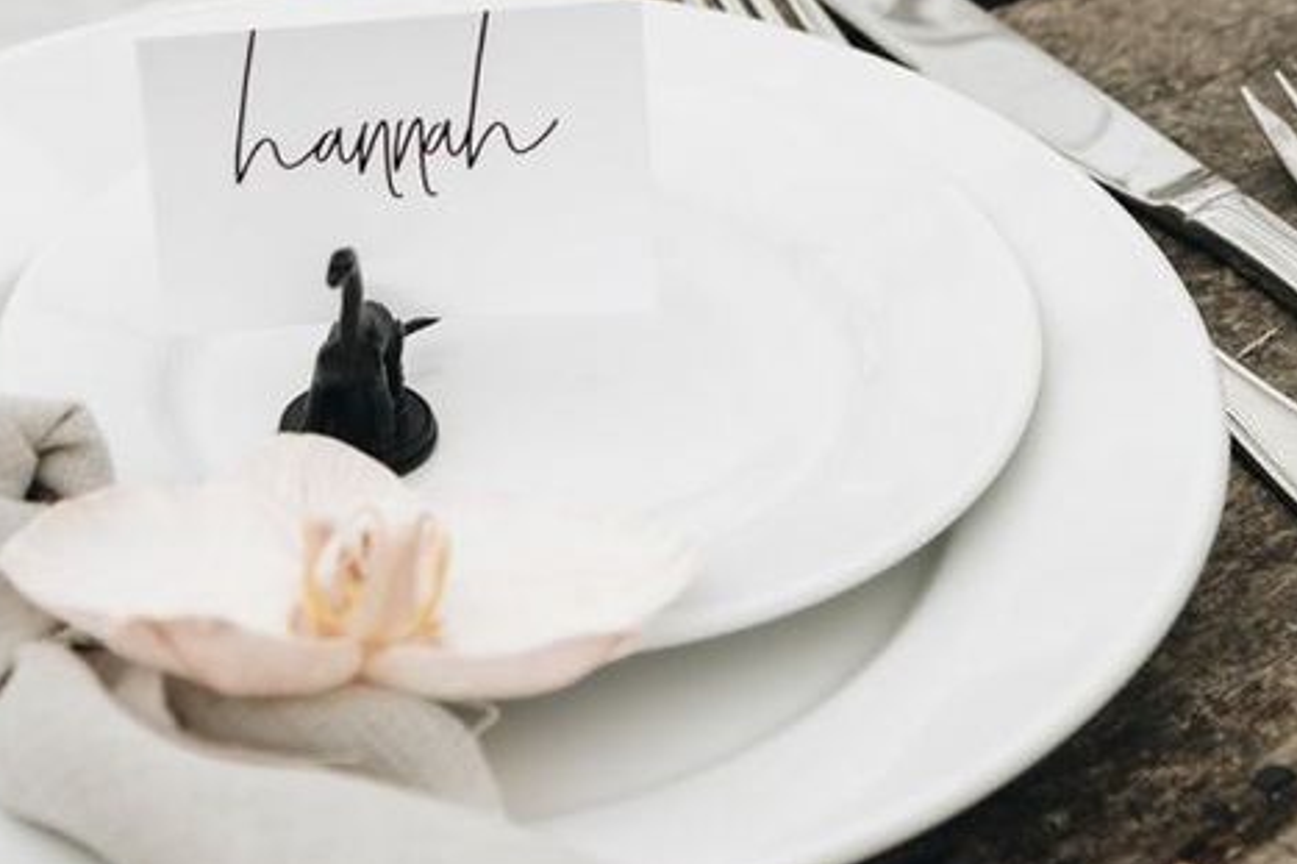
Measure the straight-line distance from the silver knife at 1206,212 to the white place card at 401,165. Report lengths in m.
0.175 m
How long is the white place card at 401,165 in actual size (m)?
0.085 m
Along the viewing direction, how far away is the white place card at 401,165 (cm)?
79.1 cm
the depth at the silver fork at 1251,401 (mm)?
830 mm
